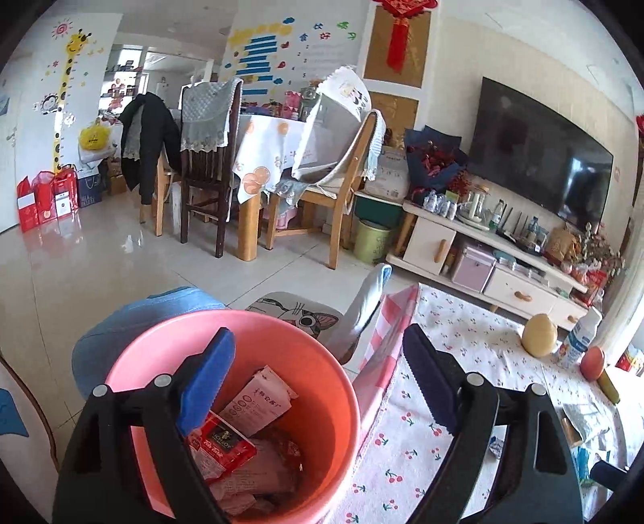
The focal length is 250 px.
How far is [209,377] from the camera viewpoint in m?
0.078

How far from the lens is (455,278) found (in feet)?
4.165

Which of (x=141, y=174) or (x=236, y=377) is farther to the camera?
(x=141, y=174)

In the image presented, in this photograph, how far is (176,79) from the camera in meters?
3.369

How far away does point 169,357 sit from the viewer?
20.5 centimetres

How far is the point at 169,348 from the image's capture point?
20.5 centimetres

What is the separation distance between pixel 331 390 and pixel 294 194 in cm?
119.0

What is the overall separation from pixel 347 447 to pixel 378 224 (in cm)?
144.7

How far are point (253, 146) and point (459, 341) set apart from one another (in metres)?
1.075

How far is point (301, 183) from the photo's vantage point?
1265 mm

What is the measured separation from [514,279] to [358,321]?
133.1 cm

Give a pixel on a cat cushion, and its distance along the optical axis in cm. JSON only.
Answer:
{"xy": [298, 315], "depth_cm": 62.3}

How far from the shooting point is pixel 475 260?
118.0cm

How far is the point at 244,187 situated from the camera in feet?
3.637

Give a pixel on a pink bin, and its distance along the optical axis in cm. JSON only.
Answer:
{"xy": [242, 347], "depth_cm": 25.2}

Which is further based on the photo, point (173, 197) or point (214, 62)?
point (214, 62)

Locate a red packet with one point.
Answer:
[223, 441]

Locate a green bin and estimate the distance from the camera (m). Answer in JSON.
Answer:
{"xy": [372, 240], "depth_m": 1.498}

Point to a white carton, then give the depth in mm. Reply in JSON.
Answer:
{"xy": [262, 399], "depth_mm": 242}

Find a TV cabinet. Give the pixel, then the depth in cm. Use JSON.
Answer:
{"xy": [507, 285], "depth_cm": 113.9}

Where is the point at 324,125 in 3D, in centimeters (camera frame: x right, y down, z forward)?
(3.2, -72.4, 115.8)

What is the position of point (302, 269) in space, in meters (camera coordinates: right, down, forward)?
(-0.085, 0.031, 1.371)

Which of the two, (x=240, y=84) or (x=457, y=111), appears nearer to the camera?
(x=240, y=84)
